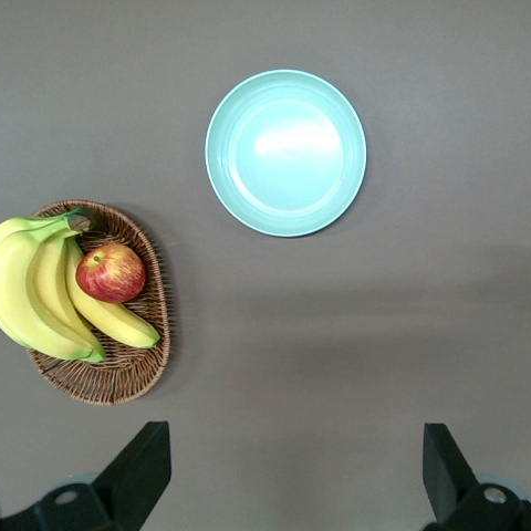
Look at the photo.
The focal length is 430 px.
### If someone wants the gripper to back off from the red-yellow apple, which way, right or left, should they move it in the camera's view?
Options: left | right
right

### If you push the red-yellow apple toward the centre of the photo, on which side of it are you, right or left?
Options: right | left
left

